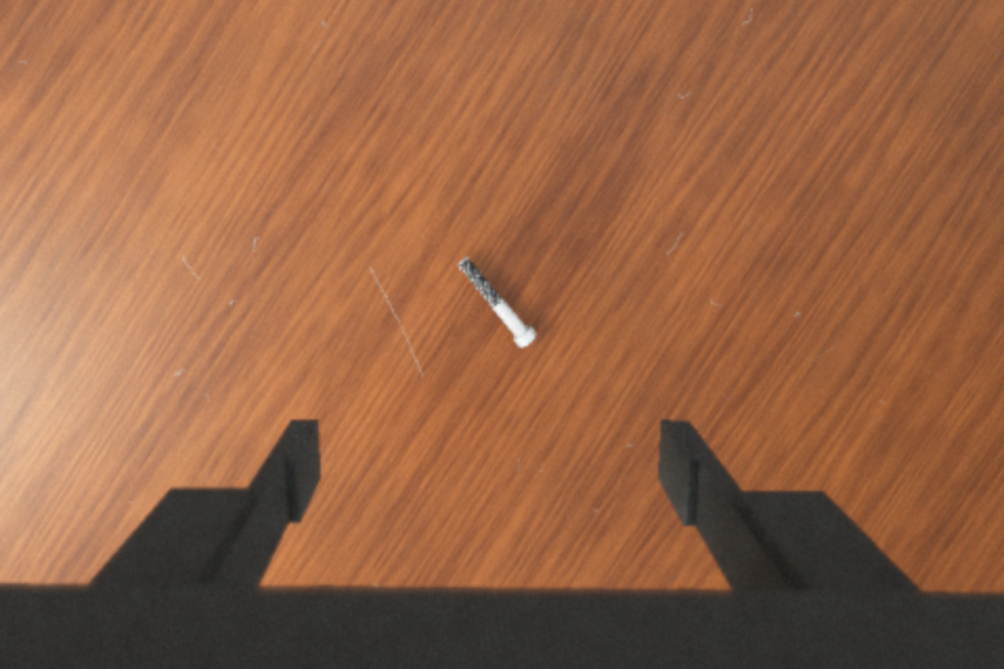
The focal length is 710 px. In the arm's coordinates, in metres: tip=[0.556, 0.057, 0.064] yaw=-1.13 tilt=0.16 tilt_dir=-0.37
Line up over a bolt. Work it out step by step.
Bolt: at (497, 305)
Where the gripper would land: (439, 329)
Gap right in the image ≈ 0.024 m
Gap up in the image ≈ 0.011 m
Image right, in the arm's axes = (cos(yaw), sin(yaw)) = (cos(-1.13), sin(-1.13)) = (0.427, -0.904)
Image up, in the arm's axes = (-sin(yaw), cos(yaw)) = (0.904, 0.427)
Move = gap right × image right + gap up × image up = 0.024 × (0.427, -0.904) + 0.011 × (0.904, 0.427) = (0.020, -0.017) m
Goal = tip + move = (0.556, 0.057) + (0.020, -0.017) = (0.576, 0.040) m
Length of the move = √(0.020² + (-0.017)²) = 0.026 m
Lined up already (within 0.02 m)? 0.026 ≥ 0.02, so no
